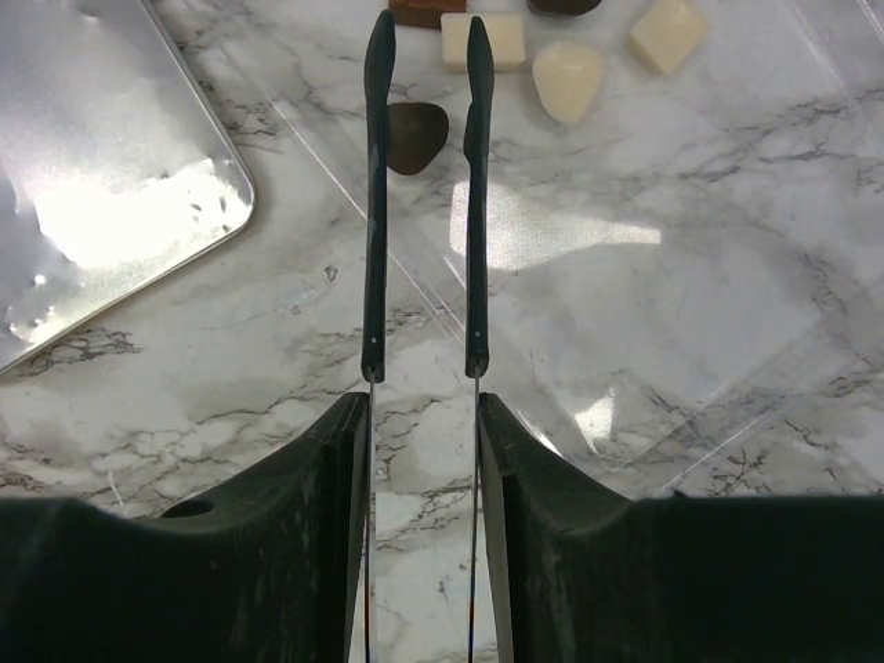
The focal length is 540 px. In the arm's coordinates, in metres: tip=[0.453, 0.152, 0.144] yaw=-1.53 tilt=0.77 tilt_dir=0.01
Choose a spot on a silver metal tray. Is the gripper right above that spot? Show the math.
Silver metal tray: at (125, 178)
Where the gripper would land: (428, 350)
Gap right in the picture ≈ -0.143 m
Gap up in the picture ≈ 0.086 m
Picture right, in the arm's axes = (cos(yaw), sin(yaw)) = (cos(-1.53), sin(-1.53)) = (0.041, -0.999)
Picture up, in the arm's axes = (-sin(yaw), cos(yaw)) = (0.999, 0.041)
Move = gap right * picture right + gap up * picture up = -0.143 * (0.041, -0.999) + 0.086 * (0.999, 0.041) = (0.080, 0.146) m
Target = tip + move = (0.453, 0.152) + (0.080, 0.146) = (0.533, 0.298) m
Distance to move = sqrt(0.080^2 + 0.146^2) = 0.166 m
Lined up (within 0.02 m)? 0.166 >= 0.02, so no
